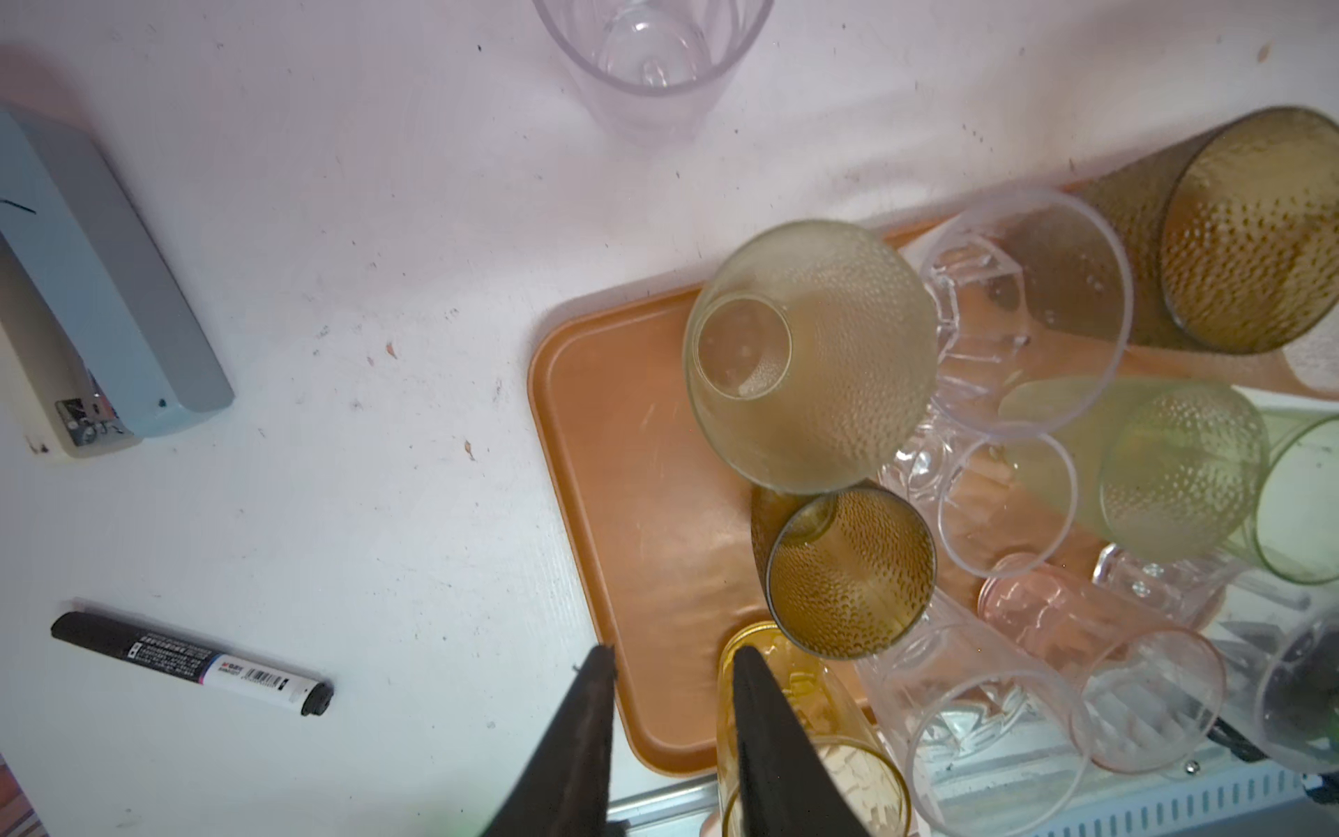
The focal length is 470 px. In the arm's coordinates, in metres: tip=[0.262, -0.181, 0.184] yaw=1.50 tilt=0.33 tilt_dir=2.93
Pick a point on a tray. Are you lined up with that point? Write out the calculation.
Tray: pixel (601, 465)
Spot straight below the gripper: (652, 463)
Gap right in the image ≈ -0.028 m
Gap up in the image ≈ -0.001 m
Image right, in the arm's axes = (cos(yaw), sin(yaw)) = (cos(1.50), sin(1.50)) = (0.071, 0.997)
Image up, in the arm's axes = (-sin(yaw), cos(yaw)) = (-0.997, 0.071)
Move = gap right × image right + gap up × image up = -0.028 × (0.071, 0.997) + (-0.001) × (-0.997, 0.071) = (-0.001, -0.028) m
Target = tip + move = (0.262, -0.181) + (-0.001, -0.028) = (0.261, -0.209) m
Distance to move = √((-0.001)² + (-0.028)²) = 0.028 m
Lined up (within 0.02 m)? 0.028 ≥ 0.02, so no
